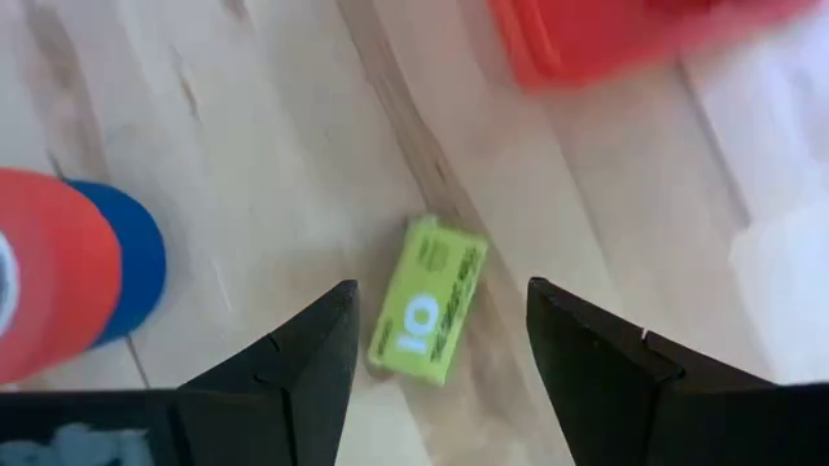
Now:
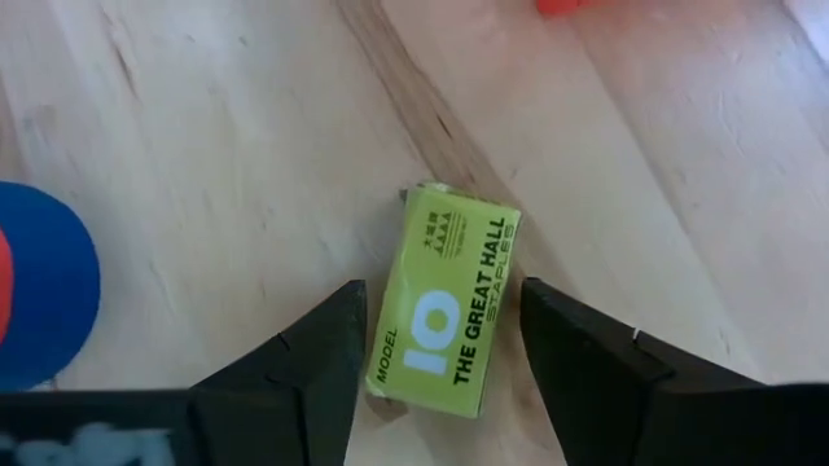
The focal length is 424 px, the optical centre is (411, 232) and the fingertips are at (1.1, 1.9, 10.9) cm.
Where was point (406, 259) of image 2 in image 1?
[403, 271]
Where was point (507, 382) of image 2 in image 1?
[467, 362]
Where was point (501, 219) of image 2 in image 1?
[474, 247]
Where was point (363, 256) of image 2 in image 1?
[369, 261]
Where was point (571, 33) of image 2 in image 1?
[542, 106]
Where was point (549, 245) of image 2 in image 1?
[507, 267]
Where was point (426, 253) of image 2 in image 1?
[418, 268]
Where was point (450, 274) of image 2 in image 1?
[434, 284]
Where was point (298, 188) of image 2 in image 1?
[324, 205]
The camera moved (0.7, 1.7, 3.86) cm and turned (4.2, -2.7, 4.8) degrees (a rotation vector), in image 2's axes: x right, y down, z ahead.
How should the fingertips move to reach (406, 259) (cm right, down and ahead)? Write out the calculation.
Match in image 1: (403, 271)
Lens distortion: small
Corrected for the turn = (403, 271) rotated by (-4.2, 2.7, -4.8) degrees = (428, 302)
Shift in y = 302 - 259 = 43 px
Pixels from centre = 302 - 232 = 70 px
Depth = (focal length × move down - pixels from centre × move ahead) / shift = (424 × 1.7 - 70 × 3.86) / 43 = (720.8 - 270.2) / 43 = 450.6 / 43 = 10.5 cm
Right of the camera = (x - centre x) × depth / focal length = (406 - 411) × 10.5 / 424 = -0.1 cm
Down from the camera = (y - centre y) × depth / focal length = (259 - 232) × 10.5 / 424 = 0.7 cm
Offset = (right, down, depth) - fingertips = (-0.1, 0.7, 10.5) - (1.1, 1.9, 10.9) = (-1.2, -1.2, -0.4) cm
Between the fingers? maybe
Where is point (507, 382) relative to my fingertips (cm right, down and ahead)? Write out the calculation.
Match in image 1: (467, 362)
Lens distortion: small, but the point shifts too little to triangulate reliably
Estimated depth ≈ 11.3 cm
Right of the camera = (x - centre x) × depth / focal length = (507 - 411) × 11.3 / 424 = 2.6 cm
Down from the camera = (y - centre y) × depth / focal length = (382 - 232) × 11.3 / 424 = 4.0 cm
Offset = (right, down, depth) - fingertips = (2.6, 4.0, 11.3) - (1.1, 1.9, 10.9) = (1.5, 2.1, 0.4) cm
Between the fingers? no
